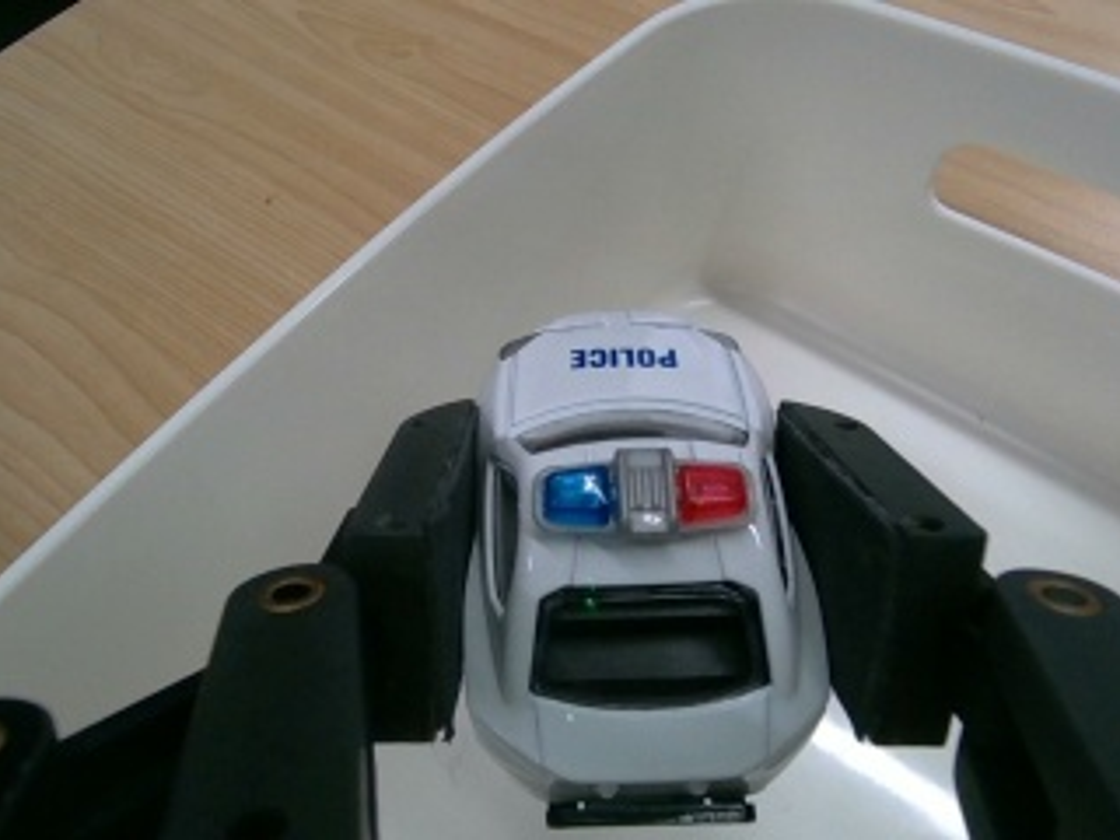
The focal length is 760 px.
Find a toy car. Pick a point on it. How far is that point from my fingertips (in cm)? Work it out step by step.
Where the fingertips would meet: at (622, 463), depth ≈ 11.2 cm
Toy car: at (635, 579), depth ≈ 8.0 cm
Ahead = object depth - fingertip depth = 8.0 - 11.2 = -3.2 cm
Right of the fingertips ≈ -0.1 cm
Down from the fingertips ≈ 1.0 cm
Distance = √(ahead² + right² + down²) = √((-3.2)² + (-0.1)² + 1.0²) = 3.4 cm
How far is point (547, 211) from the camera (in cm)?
17.0
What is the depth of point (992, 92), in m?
0.16
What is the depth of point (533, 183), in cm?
16.2
